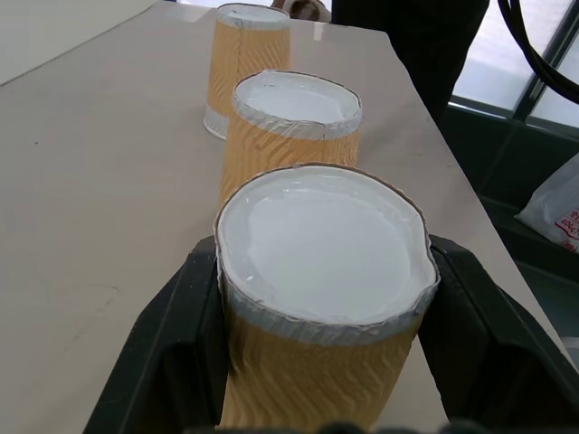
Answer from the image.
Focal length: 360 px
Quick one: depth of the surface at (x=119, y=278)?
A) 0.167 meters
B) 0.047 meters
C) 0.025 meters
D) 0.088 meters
A)
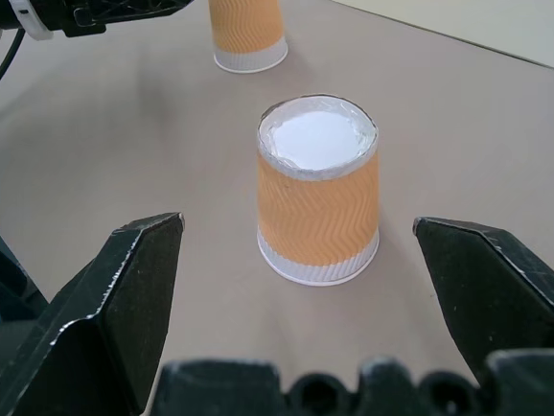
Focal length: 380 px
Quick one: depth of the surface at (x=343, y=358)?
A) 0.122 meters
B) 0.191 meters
B)
